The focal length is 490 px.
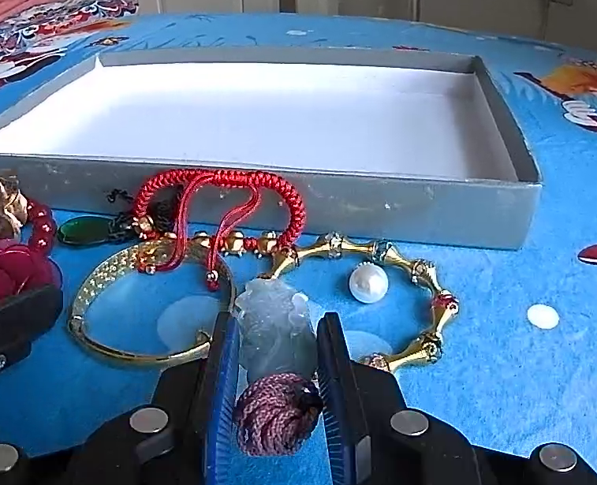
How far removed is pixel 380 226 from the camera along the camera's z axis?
0.640 ft

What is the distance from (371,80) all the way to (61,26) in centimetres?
65.5

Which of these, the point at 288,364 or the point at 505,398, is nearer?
the point at 288,364

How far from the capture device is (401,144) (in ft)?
0.861

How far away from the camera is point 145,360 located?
15.1cm

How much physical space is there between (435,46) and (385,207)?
31.8 centimetres

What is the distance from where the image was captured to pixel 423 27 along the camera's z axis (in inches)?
19.41

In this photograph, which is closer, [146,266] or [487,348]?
[487,348]

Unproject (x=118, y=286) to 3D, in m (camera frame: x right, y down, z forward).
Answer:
(-0.071, 0.018, 0.183)

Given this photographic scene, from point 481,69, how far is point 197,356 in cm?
25.3

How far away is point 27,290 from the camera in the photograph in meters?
0.145

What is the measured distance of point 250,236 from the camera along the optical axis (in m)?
0.203

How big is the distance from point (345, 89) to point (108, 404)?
0.259 metres

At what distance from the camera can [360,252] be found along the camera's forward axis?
189 millimetres

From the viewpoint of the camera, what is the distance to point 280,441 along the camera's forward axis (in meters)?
0.101

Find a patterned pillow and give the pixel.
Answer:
[50,25]

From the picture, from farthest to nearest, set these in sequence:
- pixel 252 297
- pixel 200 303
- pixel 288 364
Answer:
pixel 200 303 → pixel 252 297 → pixel 288 364

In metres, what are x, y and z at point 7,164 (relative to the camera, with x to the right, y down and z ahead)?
(-0.146, -0.038, 0.211)
